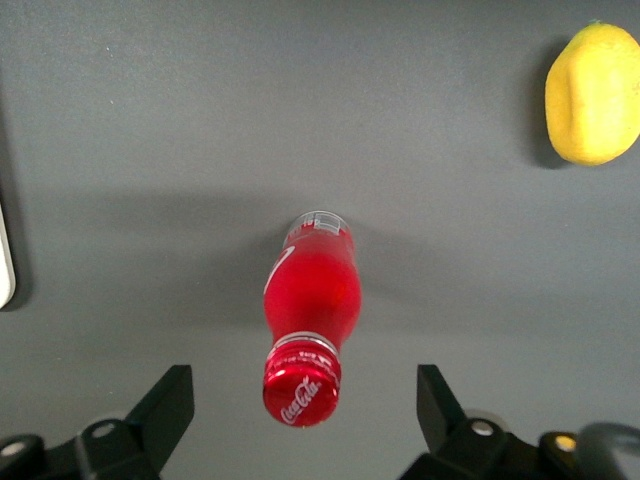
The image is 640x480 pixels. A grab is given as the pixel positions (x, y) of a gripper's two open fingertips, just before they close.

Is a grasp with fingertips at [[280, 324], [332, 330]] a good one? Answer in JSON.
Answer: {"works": false, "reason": "too_narrow"}

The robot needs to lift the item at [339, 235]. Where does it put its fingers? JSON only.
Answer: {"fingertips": [[245, 322], [368, 332]]}

